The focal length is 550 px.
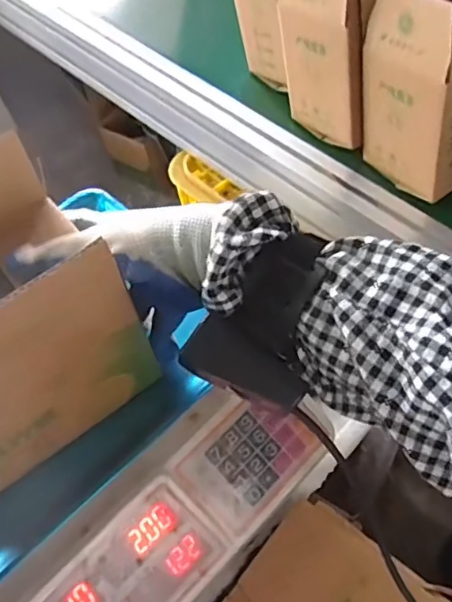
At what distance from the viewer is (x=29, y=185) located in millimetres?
359

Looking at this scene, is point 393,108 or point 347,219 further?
point 347,219

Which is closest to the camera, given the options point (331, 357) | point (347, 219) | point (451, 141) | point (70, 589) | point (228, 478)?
point (331, 357)

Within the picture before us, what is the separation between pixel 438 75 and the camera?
0.440 meters

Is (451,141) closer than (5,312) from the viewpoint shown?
No

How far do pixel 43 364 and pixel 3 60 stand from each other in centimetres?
111.4

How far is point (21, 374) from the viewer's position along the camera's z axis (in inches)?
12.63

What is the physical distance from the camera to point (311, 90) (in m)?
0.581

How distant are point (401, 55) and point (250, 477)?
14.62 inches

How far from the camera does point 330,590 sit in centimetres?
40.5

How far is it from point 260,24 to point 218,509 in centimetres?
51.2

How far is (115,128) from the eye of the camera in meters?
1.119

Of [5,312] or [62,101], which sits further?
[62,101]

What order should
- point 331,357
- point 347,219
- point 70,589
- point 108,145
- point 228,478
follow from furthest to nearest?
1. point 108,145
2. point 347,219
3. point 228,478
4. point 70,589
5. point 331,357

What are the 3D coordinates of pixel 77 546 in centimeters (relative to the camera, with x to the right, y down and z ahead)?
(-10.9, 18.1, 40.2)

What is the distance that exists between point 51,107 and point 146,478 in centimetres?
102.4

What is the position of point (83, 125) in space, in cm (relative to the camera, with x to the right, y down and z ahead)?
(-28.9, -35.7, 119.8)

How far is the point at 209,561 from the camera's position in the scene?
0.418m

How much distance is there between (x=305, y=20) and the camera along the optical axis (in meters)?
0.533

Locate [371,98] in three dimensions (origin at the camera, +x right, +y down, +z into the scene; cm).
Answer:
(13.8, -18.9, 52.4)

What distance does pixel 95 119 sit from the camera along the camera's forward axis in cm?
116.3

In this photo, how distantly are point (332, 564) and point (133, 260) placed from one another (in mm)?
284

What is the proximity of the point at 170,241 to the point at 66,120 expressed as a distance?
3.356ft
